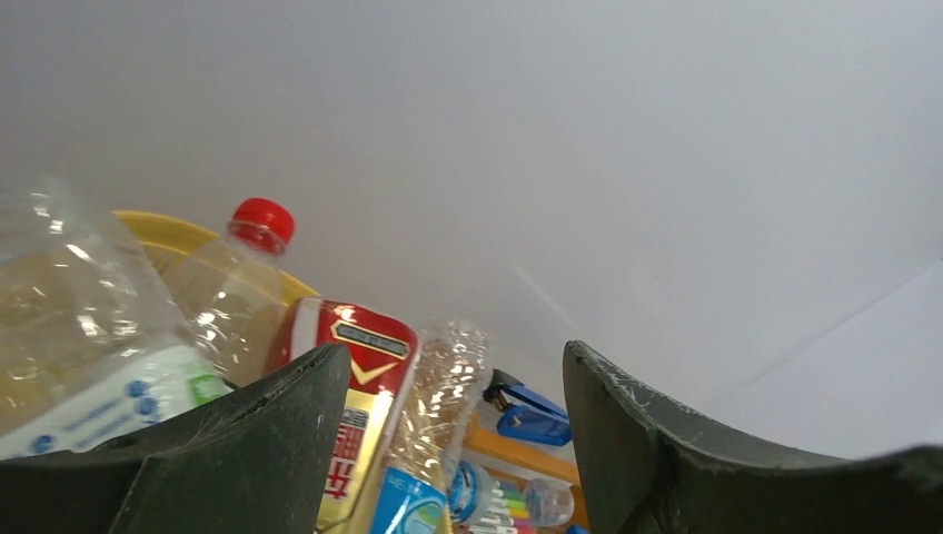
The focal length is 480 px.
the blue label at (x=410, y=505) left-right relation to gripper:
Left
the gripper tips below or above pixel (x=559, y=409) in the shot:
Above
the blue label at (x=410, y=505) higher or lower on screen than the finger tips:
Lower
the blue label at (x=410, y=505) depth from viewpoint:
0.265 m
